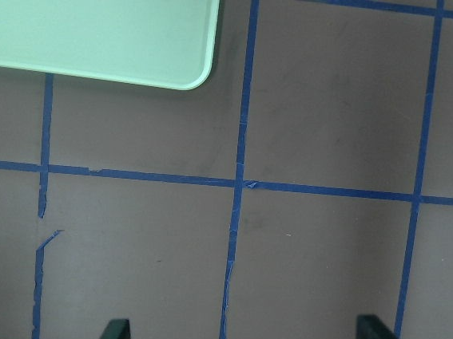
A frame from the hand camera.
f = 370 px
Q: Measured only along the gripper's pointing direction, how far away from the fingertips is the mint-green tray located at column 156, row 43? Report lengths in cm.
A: Ignoring sideways offset, the mint-green tray located at column 156, row 43 is ahead of the fingertips along the approach axis by 31.1 cm.
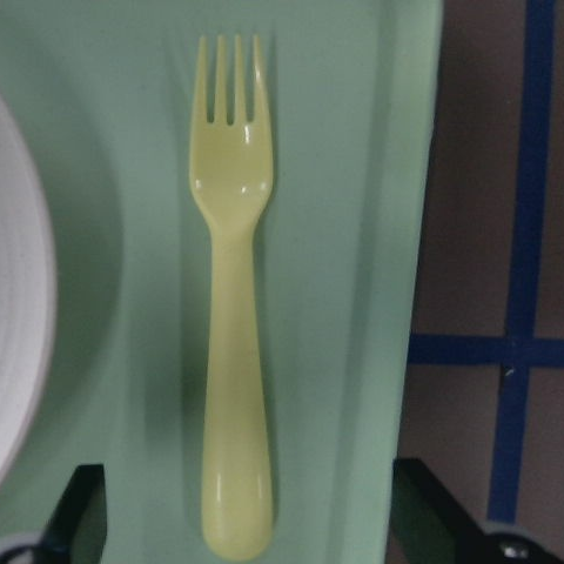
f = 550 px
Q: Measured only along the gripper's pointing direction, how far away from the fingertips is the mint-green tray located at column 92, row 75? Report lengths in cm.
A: Ignoring sideways offset, the mint-green tray located at column 92, row 75 is ahead of the fingertips along the approach axis by 1.6 cm.
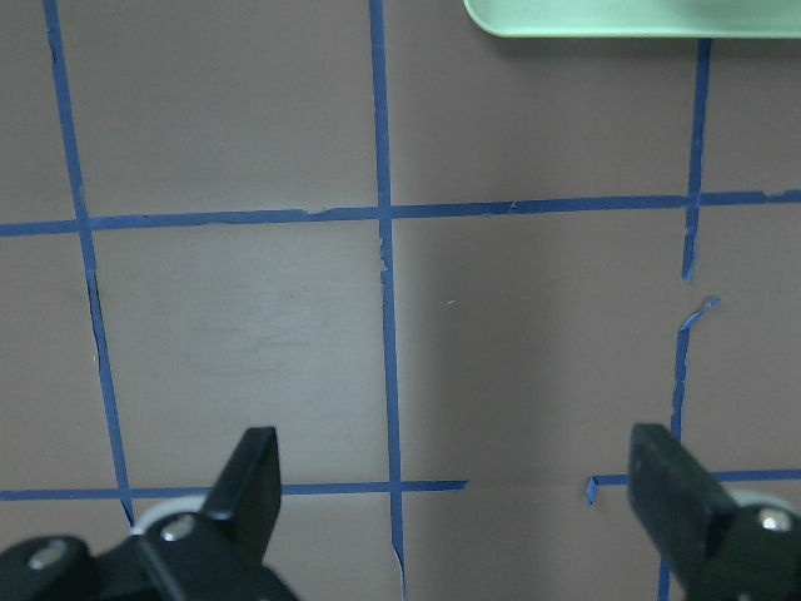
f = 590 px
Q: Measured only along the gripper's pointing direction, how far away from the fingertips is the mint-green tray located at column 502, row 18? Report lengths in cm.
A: Ignoring sideways offset, the mint-green tray located at column 502, row 18 is ahead of the fingertips along the approach axis by 30.9 cm.
